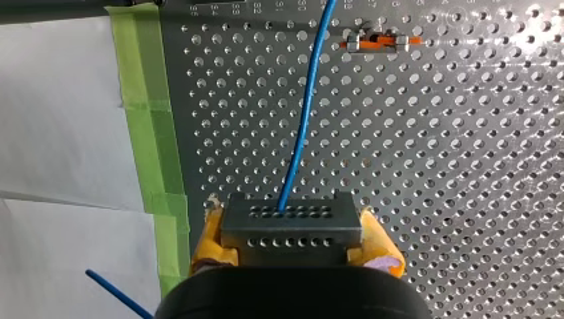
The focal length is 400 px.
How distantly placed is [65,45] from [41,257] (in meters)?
0.277

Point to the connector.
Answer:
(290,222)

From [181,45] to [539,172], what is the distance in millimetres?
353

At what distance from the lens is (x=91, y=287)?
519 mm

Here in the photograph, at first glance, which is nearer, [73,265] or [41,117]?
[41,117]

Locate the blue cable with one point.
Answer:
(302, 120)

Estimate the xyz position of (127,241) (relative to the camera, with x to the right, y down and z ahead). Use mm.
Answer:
(-185, 84, 475)

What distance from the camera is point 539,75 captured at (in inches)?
13.46

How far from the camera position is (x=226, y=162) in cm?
41.7

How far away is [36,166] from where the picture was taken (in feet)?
1.520

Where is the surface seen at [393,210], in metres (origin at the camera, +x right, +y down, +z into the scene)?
(0.111, 0.041, 0.407)

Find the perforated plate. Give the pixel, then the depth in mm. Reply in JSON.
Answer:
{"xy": [466, 165], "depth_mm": 377}

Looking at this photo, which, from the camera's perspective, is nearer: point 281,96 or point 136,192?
point 281,96

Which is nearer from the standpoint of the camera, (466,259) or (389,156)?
(389,156)

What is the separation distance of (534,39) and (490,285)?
0.243 meters

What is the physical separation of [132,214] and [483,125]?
14.85 inches

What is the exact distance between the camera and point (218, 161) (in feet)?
1.367

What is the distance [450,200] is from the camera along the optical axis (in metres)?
0.392

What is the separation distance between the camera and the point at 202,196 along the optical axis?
434 millimetres

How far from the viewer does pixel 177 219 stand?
0.450m
